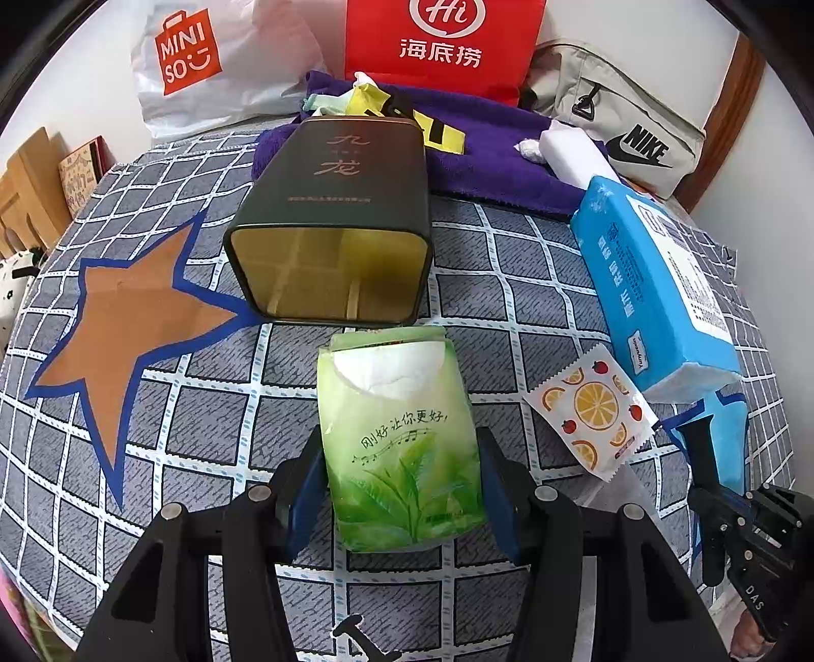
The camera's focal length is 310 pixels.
Which of the orange star or the green tissue pack would come nearer the other if slid rightward in the camera's view? The orange star.
If the photo were rotated 180 degrees, would the orange star be to the left or right of the green tissue pack? Right.
If pixels are streamed from the bottom row upward, does the orange star arrive before the green tissue pack? No.
Rotate this image 180 degrees: would the orange star then appear higher than the green tissue pack? No.
